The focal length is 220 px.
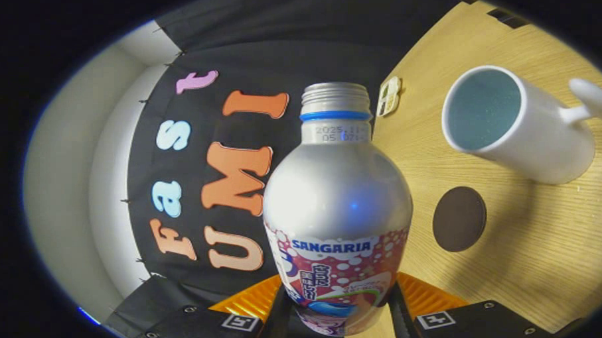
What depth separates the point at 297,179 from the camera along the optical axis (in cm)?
8.0

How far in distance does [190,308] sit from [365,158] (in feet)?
0.36

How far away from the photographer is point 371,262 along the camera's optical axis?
7.4 centimetres

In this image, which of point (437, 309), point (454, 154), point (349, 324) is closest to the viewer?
point (437, 309)

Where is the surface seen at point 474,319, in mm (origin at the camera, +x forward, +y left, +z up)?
(43, -67, -66)

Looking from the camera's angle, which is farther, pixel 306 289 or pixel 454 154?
pixel 454 154

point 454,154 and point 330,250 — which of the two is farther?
point 454,154

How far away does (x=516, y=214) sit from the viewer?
3.56 inches

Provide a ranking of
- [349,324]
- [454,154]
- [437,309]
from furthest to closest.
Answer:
[454,154], [349,324], [437,309]

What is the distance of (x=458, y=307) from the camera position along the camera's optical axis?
5.6 centimetres

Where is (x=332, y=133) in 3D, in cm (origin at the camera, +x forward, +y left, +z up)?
(8.4, -1.2, 1.6)

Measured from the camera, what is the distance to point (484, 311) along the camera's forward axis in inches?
1.77

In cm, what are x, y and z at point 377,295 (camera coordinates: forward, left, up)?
(8.3, -3.6, -7.0)

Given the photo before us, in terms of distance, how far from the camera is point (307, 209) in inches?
2.91

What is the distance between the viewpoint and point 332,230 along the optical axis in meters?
0.07

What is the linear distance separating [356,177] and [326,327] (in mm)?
104

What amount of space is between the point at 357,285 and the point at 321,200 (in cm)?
4.7

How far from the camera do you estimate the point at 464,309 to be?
0.172 ft

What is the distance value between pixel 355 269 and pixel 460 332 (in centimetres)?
5.4

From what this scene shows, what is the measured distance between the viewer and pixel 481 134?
0.10 meters

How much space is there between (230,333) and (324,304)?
1.89 inches

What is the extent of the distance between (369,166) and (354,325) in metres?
0.10

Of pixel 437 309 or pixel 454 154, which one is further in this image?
pixel 454 154
